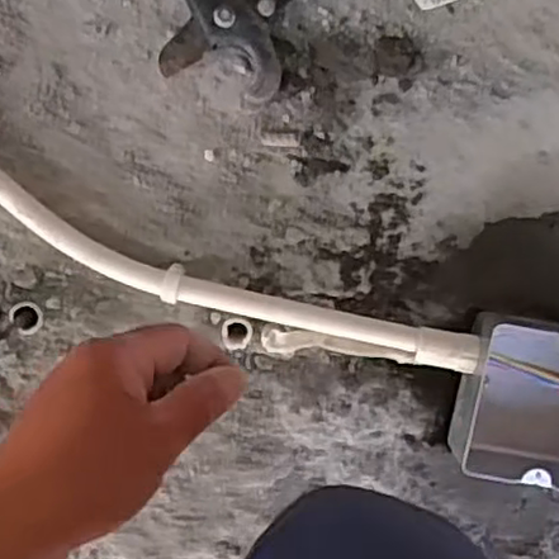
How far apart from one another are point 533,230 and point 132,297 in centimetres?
27.5

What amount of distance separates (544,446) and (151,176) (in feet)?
1.073

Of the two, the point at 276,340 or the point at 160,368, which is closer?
the point at 160,368

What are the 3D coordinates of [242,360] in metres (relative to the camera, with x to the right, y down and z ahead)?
(-0.024, 0.054, 0.536)

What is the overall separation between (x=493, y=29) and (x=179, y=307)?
28.5 centimetres

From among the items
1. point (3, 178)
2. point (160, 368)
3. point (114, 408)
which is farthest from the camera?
point (3, 178)

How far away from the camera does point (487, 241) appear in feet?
1.787

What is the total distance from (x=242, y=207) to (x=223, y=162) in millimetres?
31

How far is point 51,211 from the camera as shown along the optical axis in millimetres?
516

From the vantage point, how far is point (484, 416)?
1.819 feet

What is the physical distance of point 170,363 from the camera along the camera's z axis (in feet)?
1.236

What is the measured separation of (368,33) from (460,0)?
6.8cm

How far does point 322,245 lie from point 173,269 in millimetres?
99

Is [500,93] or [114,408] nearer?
[114,408]

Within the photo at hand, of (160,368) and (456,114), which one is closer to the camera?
(160,368)

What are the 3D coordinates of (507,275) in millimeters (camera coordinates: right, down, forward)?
(159, -3, 546)

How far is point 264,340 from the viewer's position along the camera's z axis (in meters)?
0.532

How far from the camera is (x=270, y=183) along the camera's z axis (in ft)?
1.744

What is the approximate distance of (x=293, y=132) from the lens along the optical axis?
53.0cm

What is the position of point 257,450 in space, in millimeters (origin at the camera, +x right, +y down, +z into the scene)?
(-14, 114, 535)

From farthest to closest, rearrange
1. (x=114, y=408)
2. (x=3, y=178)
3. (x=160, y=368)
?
(x=3, y=178) → (x=160, y=368) → (x=114, y=408)

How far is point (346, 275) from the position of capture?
0.538 metres

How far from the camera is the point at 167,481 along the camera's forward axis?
1.753ft
